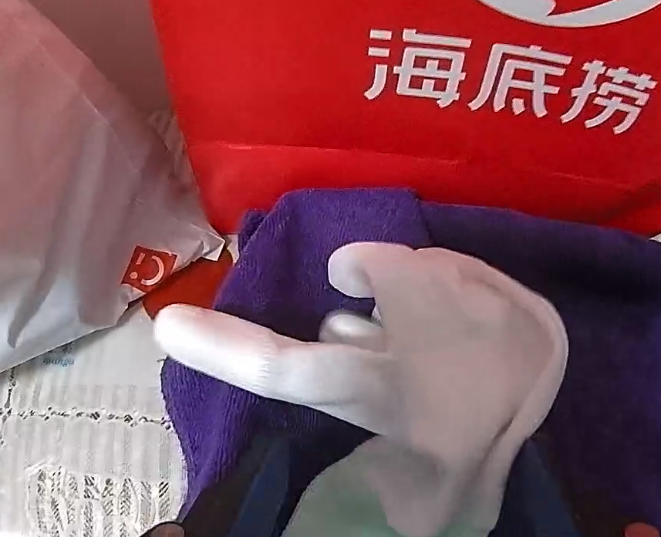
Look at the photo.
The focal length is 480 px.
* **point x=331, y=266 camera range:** 0.14 m
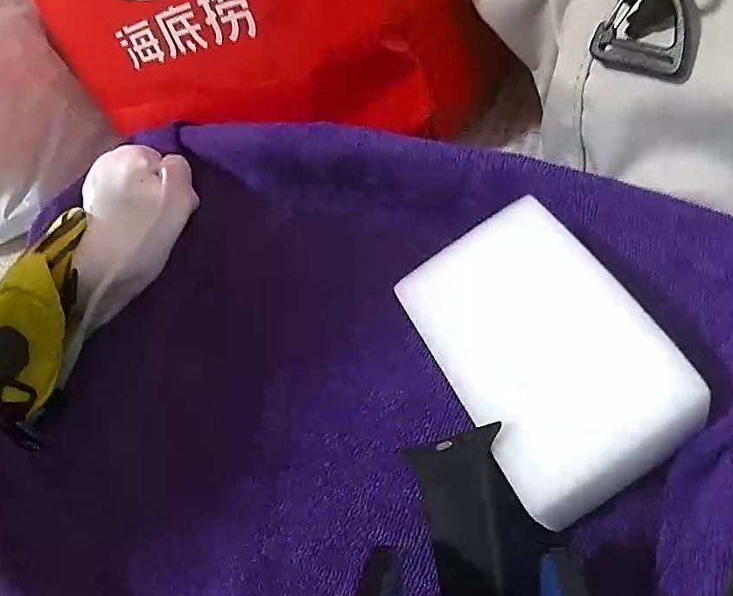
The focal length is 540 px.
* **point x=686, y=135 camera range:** 0.14 m
